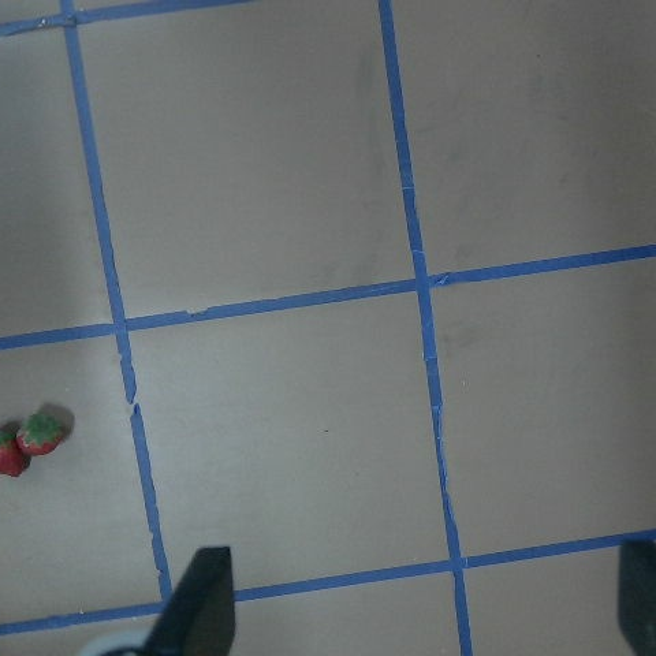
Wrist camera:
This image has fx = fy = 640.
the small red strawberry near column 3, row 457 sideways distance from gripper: left by 11.9 inches
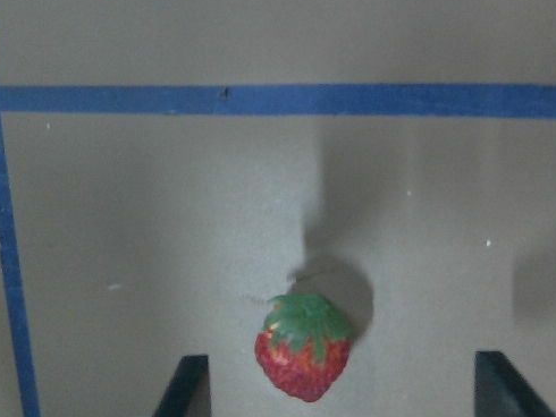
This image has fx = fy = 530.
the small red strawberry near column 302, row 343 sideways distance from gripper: left by 0.5 inches
